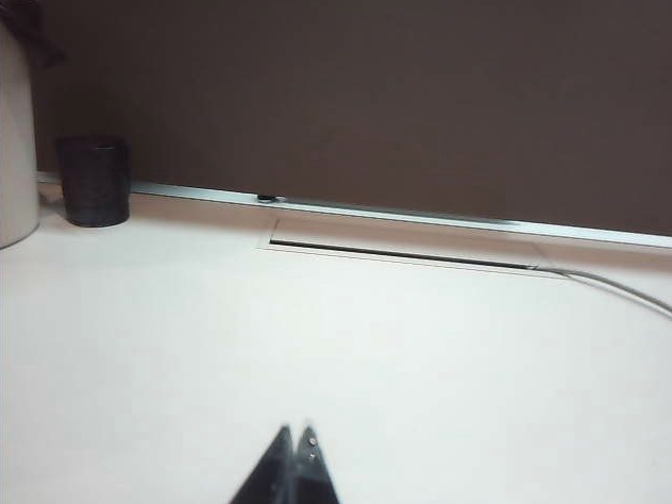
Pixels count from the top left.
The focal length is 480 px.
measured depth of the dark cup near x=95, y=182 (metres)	0.60
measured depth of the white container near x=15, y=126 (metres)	0.50
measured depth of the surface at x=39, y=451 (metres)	0.30
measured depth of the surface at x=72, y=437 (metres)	0.31
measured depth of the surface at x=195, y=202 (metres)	0.74
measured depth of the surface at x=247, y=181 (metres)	0.73
